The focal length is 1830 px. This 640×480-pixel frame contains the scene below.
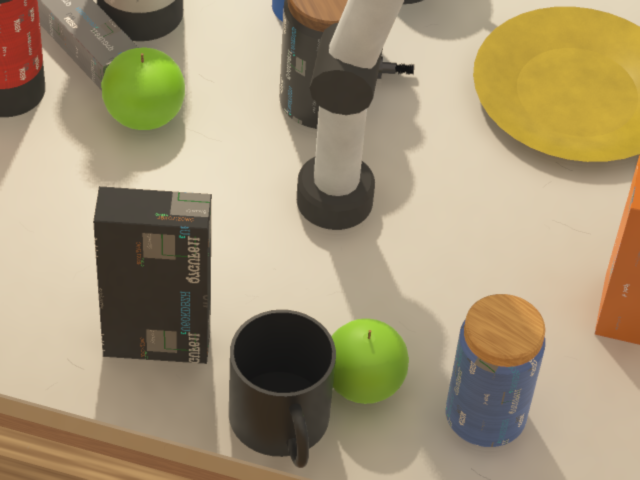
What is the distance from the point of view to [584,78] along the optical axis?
1.83 m

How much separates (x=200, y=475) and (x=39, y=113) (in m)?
0.82

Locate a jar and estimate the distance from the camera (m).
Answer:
[495, 370], 1.463 m

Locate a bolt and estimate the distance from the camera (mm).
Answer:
(394,68), 1809 mm

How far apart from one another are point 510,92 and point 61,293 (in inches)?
19.47

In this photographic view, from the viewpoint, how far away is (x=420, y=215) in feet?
5.62

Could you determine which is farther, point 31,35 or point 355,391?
point 31,35

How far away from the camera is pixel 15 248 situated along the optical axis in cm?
166.2

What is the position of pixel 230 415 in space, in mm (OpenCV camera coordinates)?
(-76, 148, 1544)

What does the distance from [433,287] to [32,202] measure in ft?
1.25

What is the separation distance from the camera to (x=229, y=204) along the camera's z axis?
1.71 m

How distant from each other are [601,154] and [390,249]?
234 mm

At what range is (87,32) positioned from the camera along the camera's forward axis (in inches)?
70.33

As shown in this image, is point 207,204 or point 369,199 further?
point 369,199

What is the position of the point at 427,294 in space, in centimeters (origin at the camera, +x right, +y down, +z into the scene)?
(9.7, 4.9, 165.4)

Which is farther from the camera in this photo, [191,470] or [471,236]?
[191,470]

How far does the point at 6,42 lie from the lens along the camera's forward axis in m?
1.69

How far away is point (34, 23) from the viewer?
66.86 inches

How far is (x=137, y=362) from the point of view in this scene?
159.0 cm
